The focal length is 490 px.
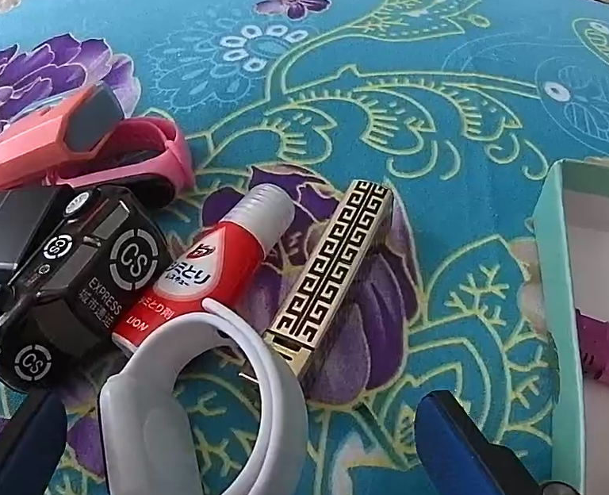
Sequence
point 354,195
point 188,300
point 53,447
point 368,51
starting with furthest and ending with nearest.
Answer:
1. point 368,51
2. point 354,195
3. point 188,300
4. point 53,447

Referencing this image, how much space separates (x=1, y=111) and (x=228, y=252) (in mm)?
180

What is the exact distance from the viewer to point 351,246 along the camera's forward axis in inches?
5.80

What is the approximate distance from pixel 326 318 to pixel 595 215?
0.373 feet

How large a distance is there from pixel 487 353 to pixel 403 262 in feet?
0.140

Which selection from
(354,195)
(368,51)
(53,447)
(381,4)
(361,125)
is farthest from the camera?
(381,4)

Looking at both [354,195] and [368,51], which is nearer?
[354,195]

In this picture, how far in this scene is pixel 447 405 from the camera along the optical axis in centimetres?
10.6

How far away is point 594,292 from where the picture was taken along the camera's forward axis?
0.494 ft

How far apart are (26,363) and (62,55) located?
210 mm

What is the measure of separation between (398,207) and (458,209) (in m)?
0.023

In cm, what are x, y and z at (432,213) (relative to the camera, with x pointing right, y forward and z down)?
(4.8, 17.7, -1.3)

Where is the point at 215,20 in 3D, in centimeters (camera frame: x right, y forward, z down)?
(-4.8, 25.5, -13.1)

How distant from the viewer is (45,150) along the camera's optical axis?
0.156m

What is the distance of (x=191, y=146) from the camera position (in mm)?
198

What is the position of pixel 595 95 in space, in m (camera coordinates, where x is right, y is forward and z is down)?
(0.157, 0.216, -0.080)

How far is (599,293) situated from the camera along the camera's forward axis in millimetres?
150

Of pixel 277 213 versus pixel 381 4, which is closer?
pixel 277 213

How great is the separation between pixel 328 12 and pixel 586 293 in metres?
0.198

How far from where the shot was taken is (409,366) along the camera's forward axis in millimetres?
142

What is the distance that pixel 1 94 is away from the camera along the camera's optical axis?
232 mm

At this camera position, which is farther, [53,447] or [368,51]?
[368,51]

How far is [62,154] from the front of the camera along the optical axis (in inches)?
6.16
